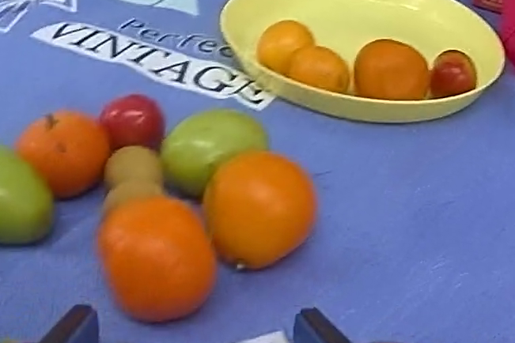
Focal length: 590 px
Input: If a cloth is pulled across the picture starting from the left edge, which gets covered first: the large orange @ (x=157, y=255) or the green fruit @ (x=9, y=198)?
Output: The green fruit
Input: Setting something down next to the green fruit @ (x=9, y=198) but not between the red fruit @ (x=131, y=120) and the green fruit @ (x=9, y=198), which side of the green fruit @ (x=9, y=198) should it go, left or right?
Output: Left
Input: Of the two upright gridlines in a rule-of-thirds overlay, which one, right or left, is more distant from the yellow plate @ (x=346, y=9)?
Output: Left
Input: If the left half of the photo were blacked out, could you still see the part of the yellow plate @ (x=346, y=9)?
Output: Yes
